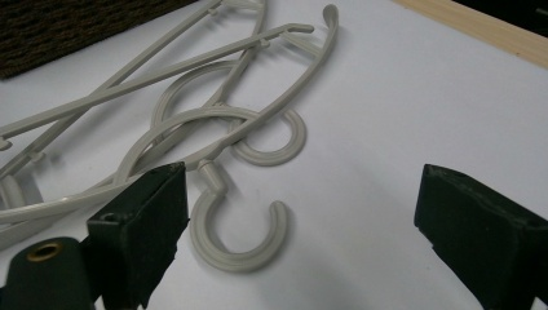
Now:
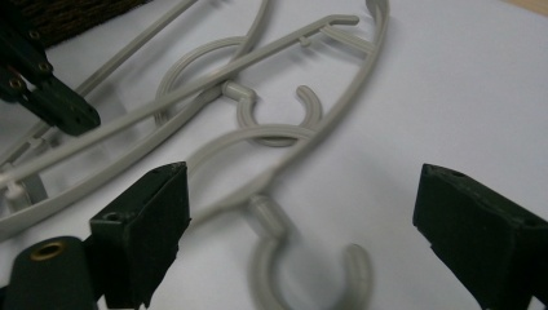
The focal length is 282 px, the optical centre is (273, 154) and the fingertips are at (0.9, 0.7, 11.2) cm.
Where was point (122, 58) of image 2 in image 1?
[122, 76]
